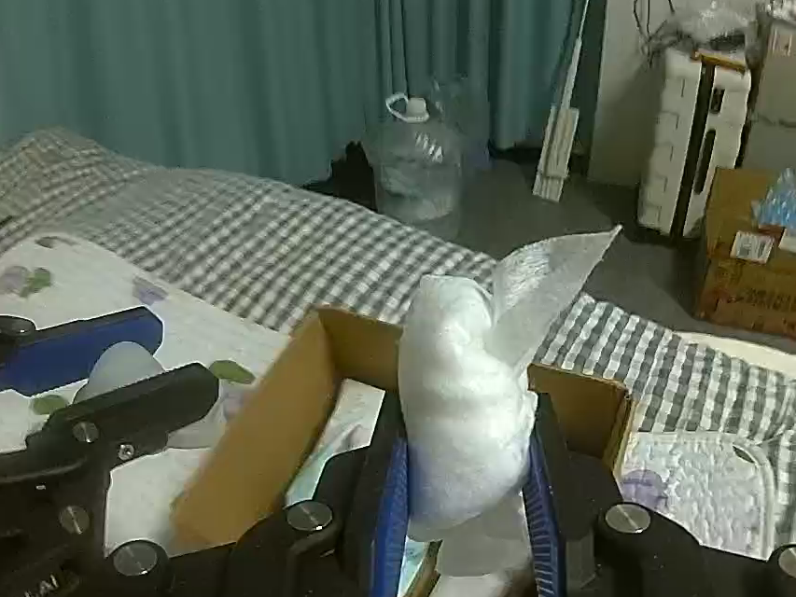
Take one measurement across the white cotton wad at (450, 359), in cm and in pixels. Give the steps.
Physical span ≈ 2.6 cm
Edge pixels: (400, 341), (529, 389)
Apparent span = √((529 - 400)² + (389 - 341)²) = 138 px
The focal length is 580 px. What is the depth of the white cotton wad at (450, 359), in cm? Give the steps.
Depth = focal length × physical span / apparent span = 580 × 2.6 / 138 = 10.9 cm
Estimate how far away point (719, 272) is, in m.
1.441
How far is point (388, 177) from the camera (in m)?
1.751
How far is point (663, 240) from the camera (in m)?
1.903
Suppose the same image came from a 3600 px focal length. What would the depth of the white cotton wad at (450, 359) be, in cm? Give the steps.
Depth = focal length × physical span / apparent span = 3600 × 2.6 / 138 = 67.8 cm
